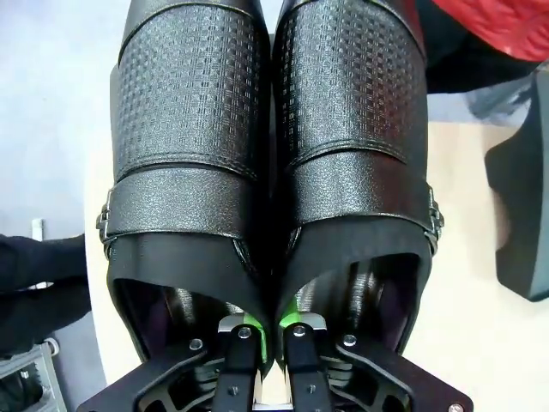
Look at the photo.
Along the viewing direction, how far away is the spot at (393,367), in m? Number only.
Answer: 0.087
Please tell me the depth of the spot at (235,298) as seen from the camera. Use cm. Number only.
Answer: 10.0
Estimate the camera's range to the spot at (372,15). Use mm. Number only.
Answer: 105
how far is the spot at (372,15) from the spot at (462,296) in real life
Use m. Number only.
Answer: 0.328
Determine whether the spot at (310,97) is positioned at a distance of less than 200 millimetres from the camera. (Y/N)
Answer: Y.
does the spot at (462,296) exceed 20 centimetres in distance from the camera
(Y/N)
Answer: Y.
